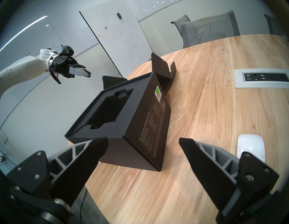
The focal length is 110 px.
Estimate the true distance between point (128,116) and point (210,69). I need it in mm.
449 mm
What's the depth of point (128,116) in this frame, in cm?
20.7 cm
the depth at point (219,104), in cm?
30.2 cm
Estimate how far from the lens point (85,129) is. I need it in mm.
262 mm
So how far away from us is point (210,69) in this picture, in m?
0.451 m
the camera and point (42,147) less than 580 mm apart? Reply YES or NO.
NO
